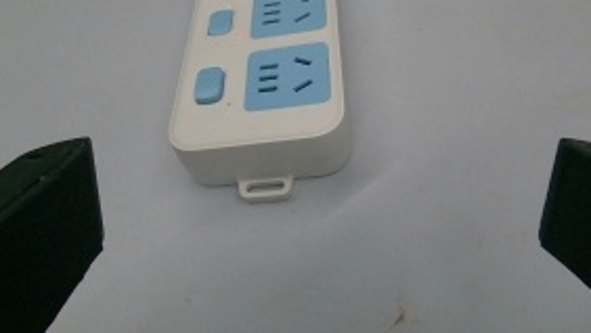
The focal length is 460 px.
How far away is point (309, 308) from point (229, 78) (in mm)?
97

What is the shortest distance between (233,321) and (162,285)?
0.109ft

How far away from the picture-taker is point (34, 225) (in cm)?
7.1

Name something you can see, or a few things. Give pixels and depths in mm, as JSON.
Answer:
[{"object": "power strip", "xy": [263, 55], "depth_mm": 193}]

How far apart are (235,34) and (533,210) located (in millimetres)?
141

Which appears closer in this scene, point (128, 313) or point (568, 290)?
point (568, 290)

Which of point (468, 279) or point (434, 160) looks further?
point (434, 160)

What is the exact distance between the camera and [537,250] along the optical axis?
0.157 meters

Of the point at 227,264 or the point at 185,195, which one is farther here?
the point at 185,195

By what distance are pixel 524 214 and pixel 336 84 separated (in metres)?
0.083

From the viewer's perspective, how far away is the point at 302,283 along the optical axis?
167mm

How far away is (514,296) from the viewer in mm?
151

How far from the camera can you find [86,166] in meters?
0.085

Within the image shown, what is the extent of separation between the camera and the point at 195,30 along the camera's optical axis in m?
0.213

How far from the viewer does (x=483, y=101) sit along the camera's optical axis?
195 millimetres

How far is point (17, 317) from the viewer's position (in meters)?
0.067

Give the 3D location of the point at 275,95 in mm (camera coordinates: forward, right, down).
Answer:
(179, -8, -28)

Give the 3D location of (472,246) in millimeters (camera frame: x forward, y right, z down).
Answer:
(162, 62, 28)
